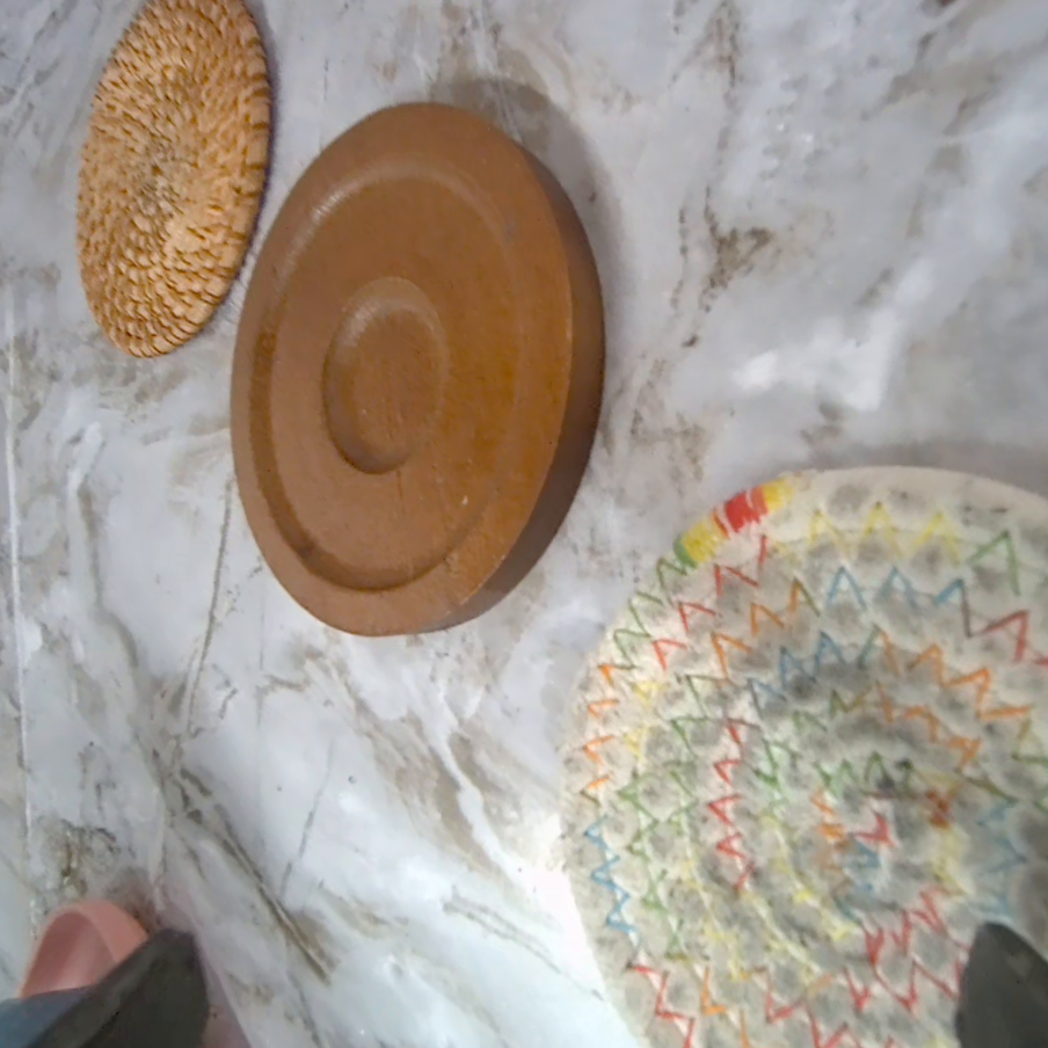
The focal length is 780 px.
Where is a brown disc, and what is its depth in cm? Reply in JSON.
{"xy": [424, 324], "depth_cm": 17.2}
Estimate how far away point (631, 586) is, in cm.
14.7
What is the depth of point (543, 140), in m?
0.163
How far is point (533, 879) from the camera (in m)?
0.158
